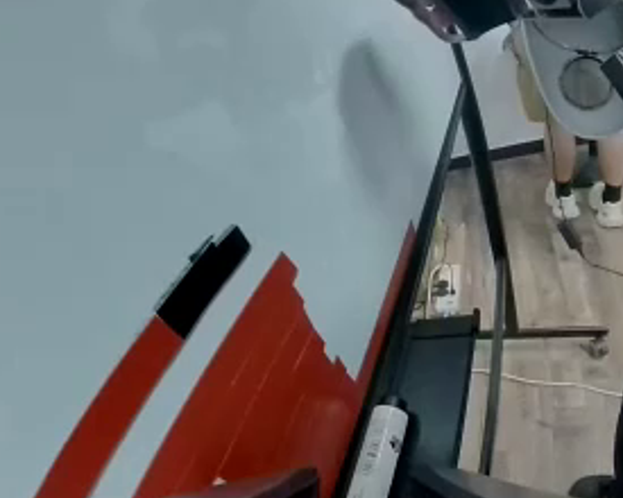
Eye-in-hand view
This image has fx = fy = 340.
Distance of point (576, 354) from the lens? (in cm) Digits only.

75.9

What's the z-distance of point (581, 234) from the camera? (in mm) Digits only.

1099

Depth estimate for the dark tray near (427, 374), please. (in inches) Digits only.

6.5

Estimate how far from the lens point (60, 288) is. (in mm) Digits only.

72

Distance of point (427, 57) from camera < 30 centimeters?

Nope.

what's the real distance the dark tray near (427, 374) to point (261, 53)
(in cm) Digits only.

17.3

